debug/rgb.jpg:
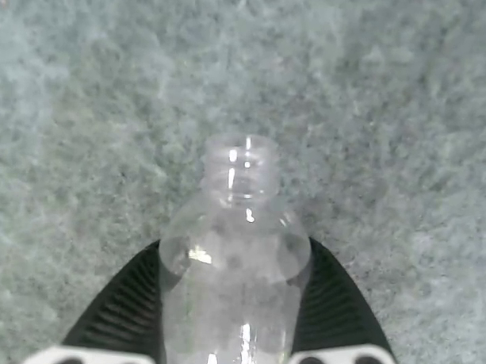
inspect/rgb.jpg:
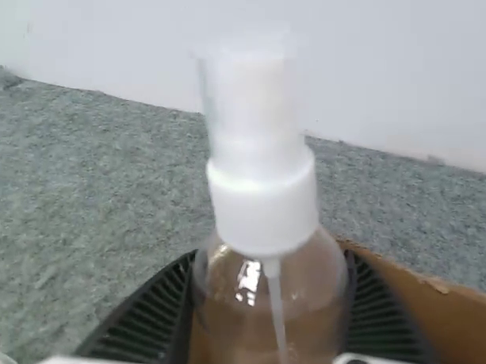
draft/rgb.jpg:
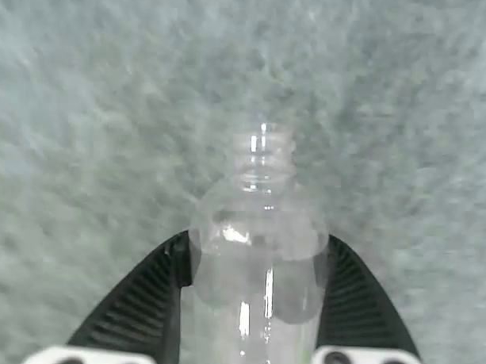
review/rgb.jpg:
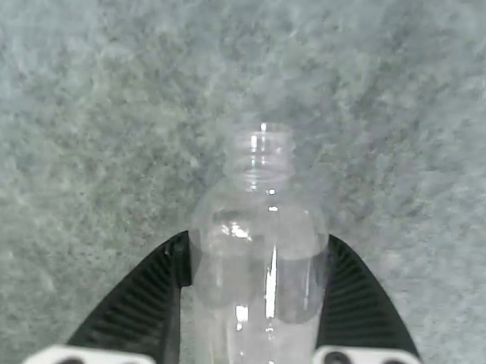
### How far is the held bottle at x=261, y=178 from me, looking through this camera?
roughly 12.2 cm

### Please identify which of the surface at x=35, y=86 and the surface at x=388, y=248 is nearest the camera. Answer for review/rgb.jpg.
the surface at x=35, y=86

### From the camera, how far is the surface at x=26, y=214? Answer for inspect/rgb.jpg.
roughly 31.1 cm

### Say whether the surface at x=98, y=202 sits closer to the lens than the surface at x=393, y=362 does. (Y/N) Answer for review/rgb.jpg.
N

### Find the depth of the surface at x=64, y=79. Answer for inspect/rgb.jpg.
roughly 45.5 cm

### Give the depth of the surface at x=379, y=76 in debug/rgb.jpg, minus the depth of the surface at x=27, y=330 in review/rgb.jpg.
-2.6 cm

